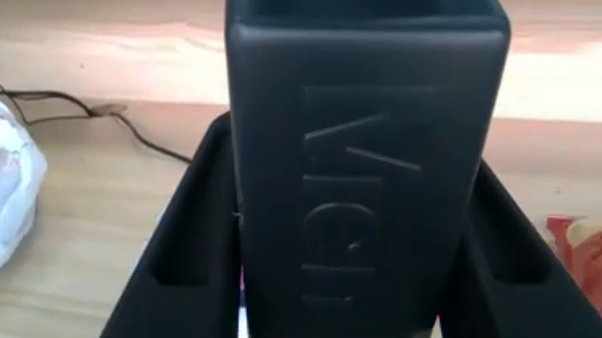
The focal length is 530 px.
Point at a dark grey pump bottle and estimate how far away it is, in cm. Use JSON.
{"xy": [369, 33], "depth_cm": 6.2}
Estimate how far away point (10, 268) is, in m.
0.371
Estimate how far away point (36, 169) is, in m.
0.419
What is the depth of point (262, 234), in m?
0.082
